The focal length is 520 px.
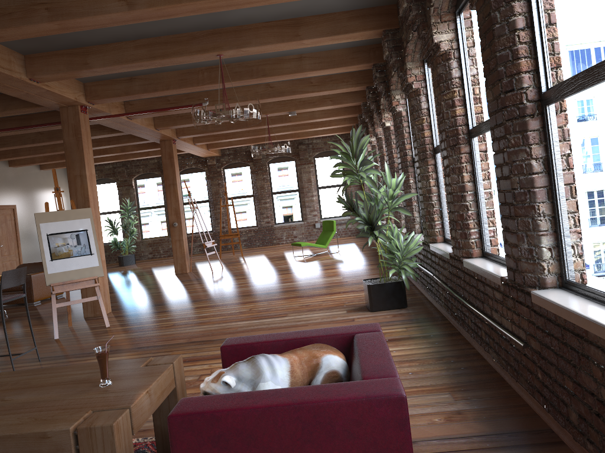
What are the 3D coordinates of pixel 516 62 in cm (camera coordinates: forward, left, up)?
(283, -115, 75)

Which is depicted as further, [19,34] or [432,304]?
[432,304]

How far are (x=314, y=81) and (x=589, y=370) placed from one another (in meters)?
7.25

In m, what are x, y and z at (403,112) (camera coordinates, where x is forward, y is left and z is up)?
(7.19, -1.38, 1.24)

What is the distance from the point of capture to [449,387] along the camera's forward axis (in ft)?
11.1

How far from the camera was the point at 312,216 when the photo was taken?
1665 cm

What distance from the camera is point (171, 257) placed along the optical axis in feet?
55.4

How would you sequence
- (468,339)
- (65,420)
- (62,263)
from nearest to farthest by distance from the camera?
1. (65,420)
2. (468,339)
3. (62,263)

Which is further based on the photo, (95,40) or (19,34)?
(95,40)

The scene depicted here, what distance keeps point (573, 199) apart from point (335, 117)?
9.40 meters

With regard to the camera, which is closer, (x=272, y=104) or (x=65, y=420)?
(x=65, y=420)

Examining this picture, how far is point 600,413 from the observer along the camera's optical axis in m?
2.18

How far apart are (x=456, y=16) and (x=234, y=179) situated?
1323cm

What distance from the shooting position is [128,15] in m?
4.62

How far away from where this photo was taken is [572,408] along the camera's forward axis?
2458 millimetres

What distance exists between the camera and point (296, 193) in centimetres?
1682

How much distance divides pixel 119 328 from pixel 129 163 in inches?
444

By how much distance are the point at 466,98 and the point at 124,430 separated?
11.2 feet

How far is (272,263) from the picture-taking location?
12.0m

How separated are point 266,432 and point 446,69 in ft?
11.1

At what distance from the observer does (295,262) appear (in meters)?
11.5

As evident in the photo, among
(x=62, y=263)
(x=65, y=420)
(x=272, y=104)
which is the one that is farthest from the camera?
(x=272, y=104)

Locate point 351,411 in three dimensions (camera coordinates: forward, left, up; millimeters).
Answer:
(1838, -173, -735)
